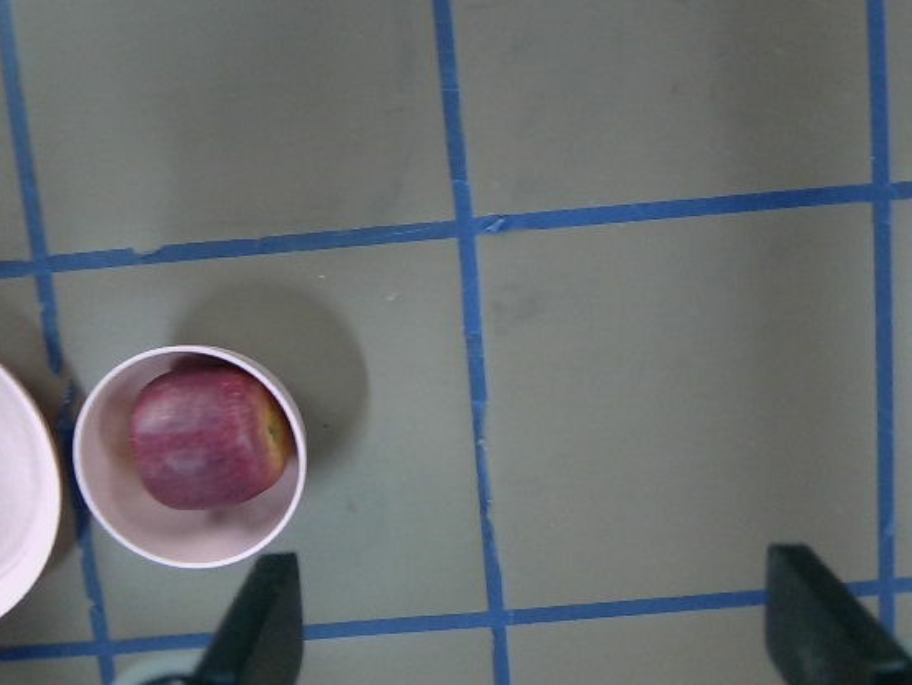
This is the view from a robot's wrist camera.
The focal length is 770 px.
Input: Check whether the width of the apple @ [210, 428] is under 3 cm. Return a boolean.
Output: False
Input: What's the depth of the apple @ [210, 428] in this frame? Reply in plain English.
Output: The camera sees the apple @ [210, 428] at a depth of 0.387 m.
